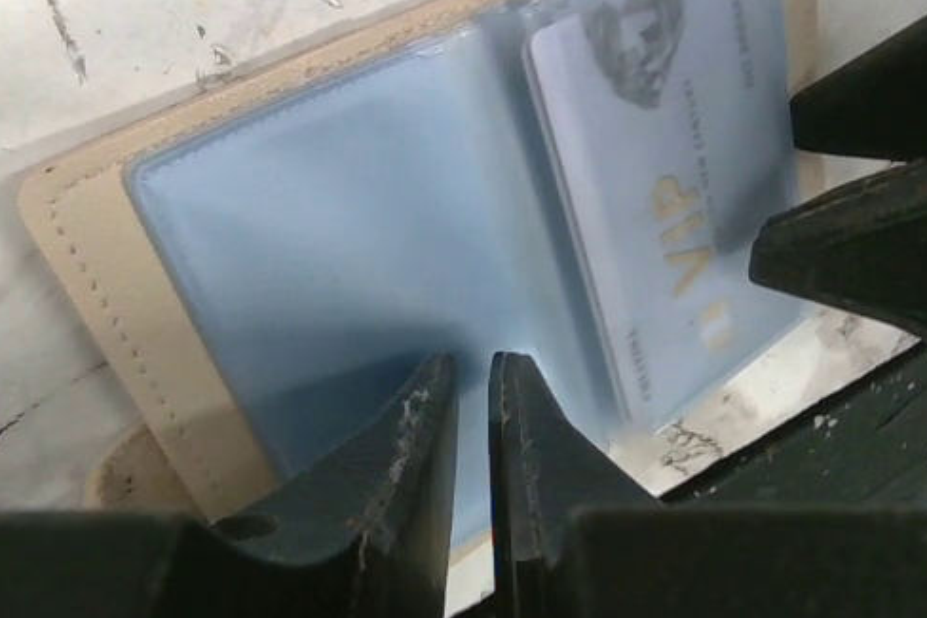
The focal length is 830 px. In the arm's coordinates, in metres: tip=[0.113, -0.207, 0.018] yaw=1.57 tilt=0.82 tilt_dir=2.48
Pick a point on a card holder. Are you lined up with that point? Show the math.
Card holder: pixel (367, 219)
Going straight down, the gripper lands at: (452, 354)
Error right in the picture ~ -0.018 m
Error up in the picture ~ 0.029 m
Picture right, in the arm's axes = (cos(yaw), sin(yaw)) = (cos(1.57), sin(1.57)) = (0.001, 1.000)
Picture up, in the arm's axes = (-sin(yaw), cos(yaw)) = (-1.000, 0.001)
Move = error right * picture right + error up * picture up = -0.018 * (0.001, 1.000) + 0.029 * (-1.000, 0.001) = (-0.029, -0.018) m
Goal = tip + move = (0.113, -0.207) + (-0.029, -0.018) = (0.084, -0.225) m
Distance to move = sqrt((-0.029)**2 + (-0.018)**2) = 0.034 m
Lined up (within 0.02 m)? 0.034 >= 0.02, so no
